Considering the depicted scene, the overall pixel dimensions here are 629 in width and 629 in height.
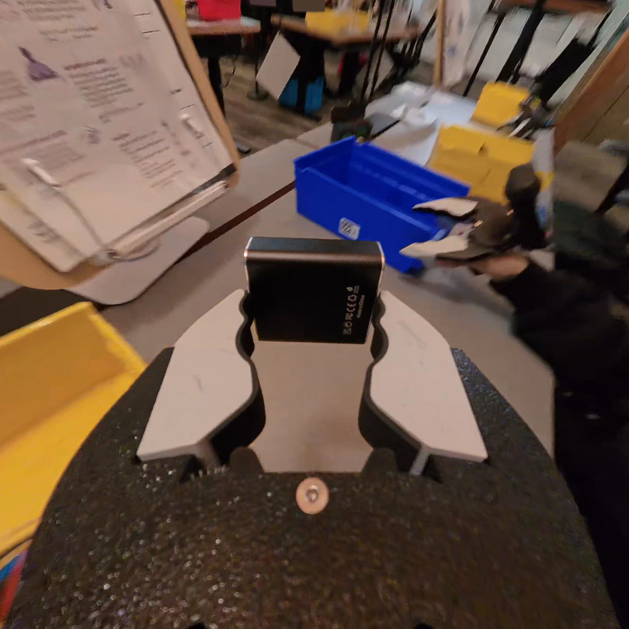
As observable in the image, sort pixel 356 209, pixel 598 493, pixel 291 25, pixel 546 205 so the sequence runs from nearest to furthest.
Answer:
pixel 598 493 → pixel 356 209 → pixel 546 205 → pixel 291 25

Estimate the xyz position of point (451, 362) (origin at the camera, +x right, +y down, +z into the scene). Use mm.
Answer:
(43, 15, 83)

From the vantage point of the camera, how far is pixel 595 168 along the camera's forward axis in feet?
10.85

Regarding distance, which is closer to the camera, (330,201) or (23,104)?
(23,104)

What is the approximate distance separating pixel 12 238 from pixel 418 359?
13.37 inches

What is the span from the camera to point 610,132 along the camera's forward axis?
11.824ft

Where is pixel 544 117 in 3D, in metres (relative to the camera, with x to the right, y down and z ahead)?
(0.733, -0.629, 0.841)

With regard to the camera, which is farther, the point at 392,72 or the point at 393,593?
the point at 392,72

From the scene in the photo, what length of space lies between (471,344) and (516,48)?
2834mm

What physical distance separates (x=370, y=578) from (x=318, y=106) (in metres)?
3.88

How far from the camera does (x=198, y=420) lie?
0.07 metres

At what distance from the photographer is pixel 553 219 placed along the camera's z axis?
1.16 m

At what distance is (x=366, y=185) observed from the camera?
0.62 meters

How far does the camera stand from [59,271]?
0.26 m

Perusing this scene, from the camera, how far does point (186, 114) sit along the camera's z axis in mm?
347

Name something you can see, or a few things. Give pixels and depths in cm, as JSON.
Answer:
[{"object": "blue bin", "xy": [367, 204], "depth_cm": 44.0}, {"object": "grey table", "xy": [306, 401], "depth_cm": 32.0}, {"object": "yellow bin", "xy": [51, 384], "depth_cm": 25.6}, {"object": "dark sleeve", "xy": [551, 299], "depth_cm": 37.5}, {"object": "small black switch", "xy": [313, 289], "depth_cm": 12.0}]

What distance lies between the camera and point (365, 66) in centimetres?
345.2

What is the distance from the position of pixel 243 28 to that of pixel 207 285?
2.08m
